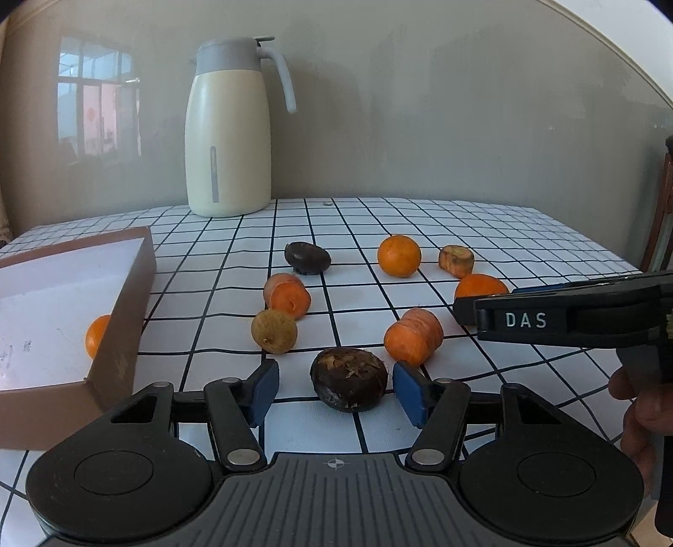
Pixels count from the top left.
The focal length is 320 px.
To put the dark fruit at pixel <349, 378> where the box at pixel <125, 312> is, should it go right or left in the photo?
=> left
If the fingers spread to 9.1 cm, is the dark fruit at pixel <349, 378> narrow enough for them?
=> yes
